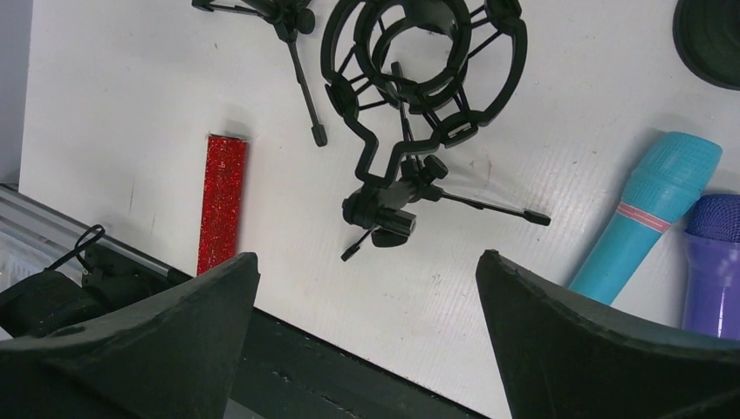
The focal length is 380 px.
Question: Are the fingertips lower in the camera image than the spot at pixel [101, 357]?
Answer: no

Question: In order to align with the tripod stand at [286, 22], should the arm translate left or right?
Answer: left

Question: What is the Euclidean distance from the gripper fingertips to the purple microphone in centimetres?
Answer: 27.0

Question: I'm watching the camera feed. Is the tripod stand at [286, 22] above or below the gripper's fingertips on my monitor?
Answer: above

